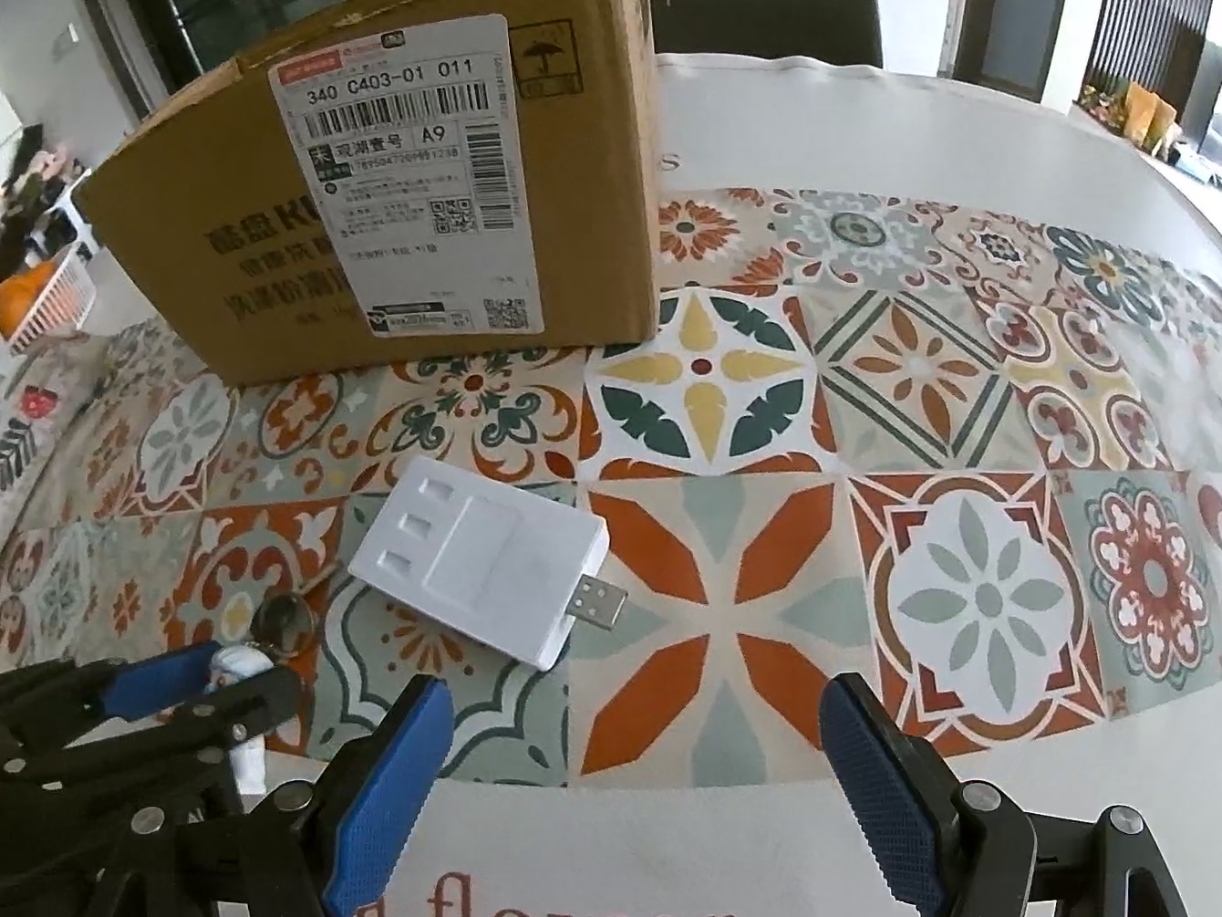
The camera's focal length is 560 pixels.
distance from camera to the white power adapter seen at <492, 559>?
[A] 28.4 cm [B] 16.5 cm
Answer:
[B]
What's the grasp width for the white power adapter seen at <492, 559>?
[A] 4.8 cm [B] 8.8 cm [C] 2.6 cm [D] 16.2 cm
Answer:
[A]
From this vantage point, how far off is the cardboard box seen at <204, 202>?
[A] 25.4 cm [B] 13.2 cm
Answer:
[B]
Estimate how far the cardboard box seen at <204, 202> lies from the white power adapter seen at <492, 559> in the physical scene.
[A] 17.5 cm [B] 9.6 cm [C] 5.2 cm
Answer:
[A]
